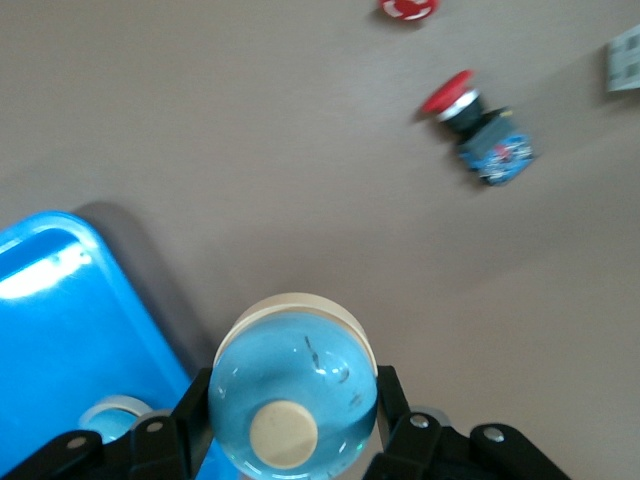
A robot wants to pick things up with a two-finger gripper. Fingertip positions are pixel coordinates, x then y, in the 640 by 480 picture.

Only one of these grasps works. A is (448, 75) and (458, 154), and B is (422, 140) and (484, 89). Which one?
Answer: B

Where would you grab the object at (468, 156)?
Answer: [[439, 158], [507, 103]]

